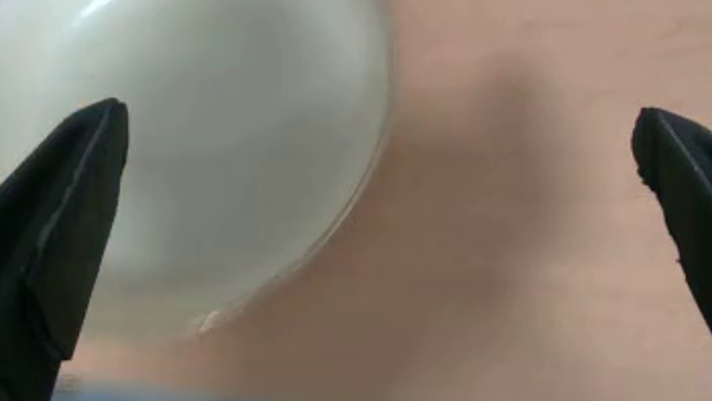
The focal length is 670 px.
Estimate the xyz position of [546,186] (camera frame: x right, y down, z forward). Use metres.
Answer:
(0.053, -0.004, 0.187)

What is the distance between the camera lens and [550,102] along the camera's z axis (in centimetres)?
19.4

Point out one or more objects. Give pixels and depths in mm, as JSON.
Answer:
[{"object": "shallow cream dish", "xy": [167, 98], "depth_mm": 215}]

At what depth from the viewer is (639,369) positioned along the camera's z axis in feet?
0.552

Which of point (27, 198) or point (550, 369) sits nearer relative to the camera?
point (27, 198)

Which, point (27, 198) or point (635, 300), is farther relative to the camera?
point (635, 300)

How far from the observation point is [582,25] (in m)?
0.201

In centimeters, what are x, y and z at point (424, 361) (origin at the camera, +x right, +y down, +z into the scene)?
(1.8, 4.2, 17.7)

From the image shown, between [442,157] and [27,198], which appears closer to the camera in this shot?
[27,198]

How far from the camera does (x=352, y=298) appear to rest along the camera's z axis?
0.186 meters

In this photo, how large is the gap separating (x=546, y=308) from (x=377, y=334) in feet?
0.147

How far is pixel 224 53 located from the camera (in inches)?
8.56

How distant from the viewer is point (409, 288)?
18.4 centimetres

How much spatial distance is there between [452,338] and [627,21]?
4.32 inches

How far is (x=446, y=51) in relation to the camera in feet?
0.674

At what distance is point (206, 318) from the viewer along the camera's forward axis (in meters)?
0.182

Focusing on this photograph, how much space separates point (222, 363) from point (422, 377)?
0.180 ft

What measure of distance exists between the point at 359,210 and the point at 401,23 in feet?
0.212
